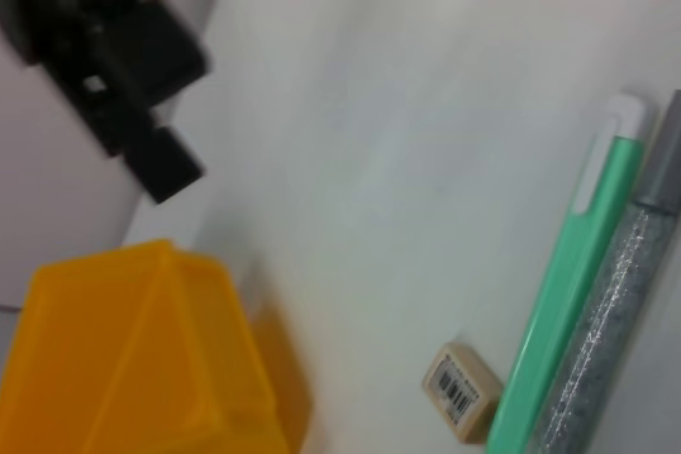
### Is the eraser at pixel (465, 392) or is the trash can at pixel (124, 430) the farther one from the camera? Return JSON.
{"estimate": "trash can"}

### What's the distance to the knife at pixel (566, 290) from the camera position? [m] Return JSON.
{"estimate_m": 0.237}

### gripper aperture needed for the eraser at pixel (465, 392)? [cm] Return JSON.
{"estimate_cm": 3.3}

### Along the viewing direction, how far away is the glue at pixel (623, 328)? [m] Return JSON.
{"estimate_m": 0.224}

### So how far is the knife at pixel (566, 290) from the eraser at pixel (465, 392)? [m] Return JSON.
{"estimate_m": 0.054}

